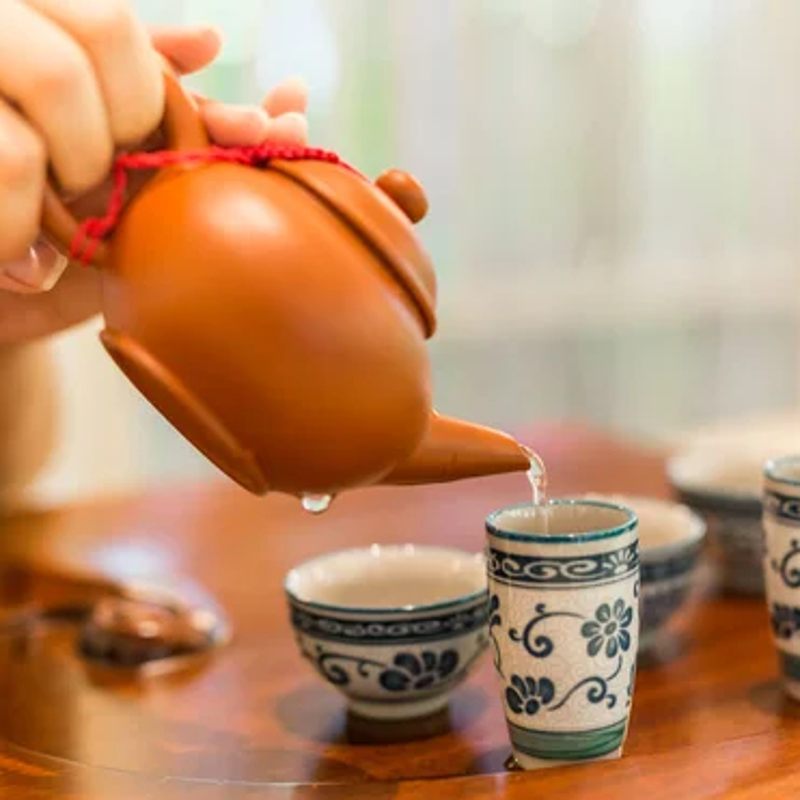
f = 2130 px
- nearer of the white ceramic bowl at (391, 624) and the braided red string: The braided red string
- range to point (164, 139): 46.3 cm
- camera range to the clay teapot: 43.1 cm
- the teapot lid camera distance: 44.7 cm
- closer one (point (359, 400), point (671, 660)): Point (359, 400)
